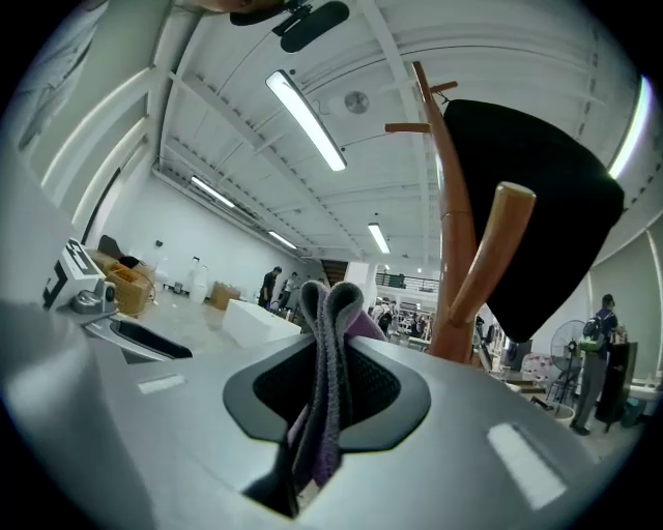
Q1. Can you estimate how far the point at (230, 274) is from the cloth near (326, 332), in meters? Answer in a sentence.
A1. The cloth near (326, 332) and the point at (230, 274) sit about 5.180 meters from each other.

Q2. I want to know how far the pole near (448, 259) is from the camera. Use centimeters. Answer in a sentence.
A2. From where the picture was taken, the pole near (448, 259) is about 11.5 centimeters away.

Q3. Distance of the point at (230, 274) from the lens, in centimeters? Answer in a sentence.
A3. The z-distance from the camera to the point at (230, 274) is 423.6 centimeters.

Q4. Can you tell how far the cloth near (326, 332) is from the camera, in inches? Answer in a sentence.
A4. The cloth near (326, 332) sits 3.4 inches from the camera.

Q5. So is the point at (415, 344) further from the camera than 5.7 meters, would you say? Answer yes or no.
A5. no

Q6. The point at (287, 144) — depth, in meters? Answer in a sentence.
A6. Looking through the camera, the point at (287, 144) is about 1.774 meters away.

